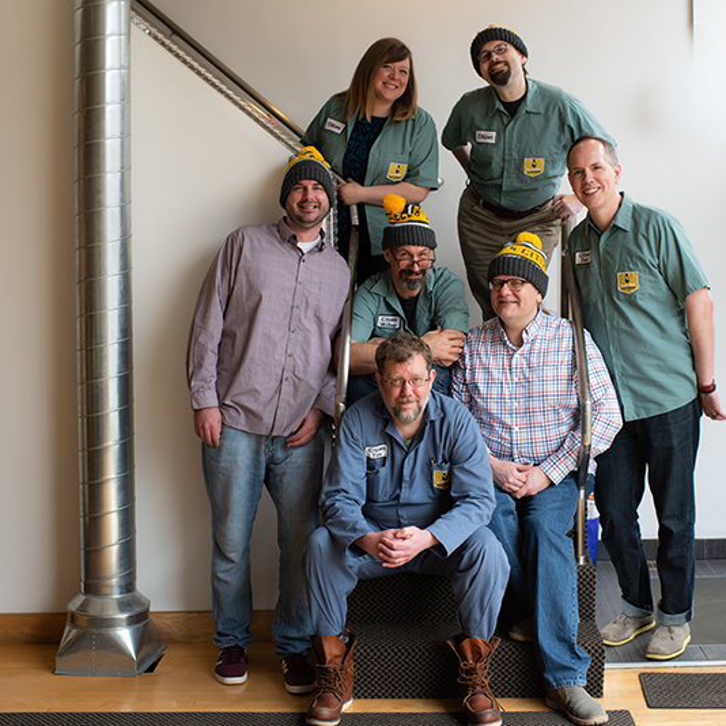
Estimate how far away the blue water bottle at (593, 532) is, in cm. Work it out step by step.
Edges: (592, 493), (592, 563)
True span: about 26.5 cm
Apparent span = 563 - 493 = 70 px
Focal length: about 820 px
Depth = focal length * true span / apparent span = 820 * 26.5 / 70 = 310.4 cm
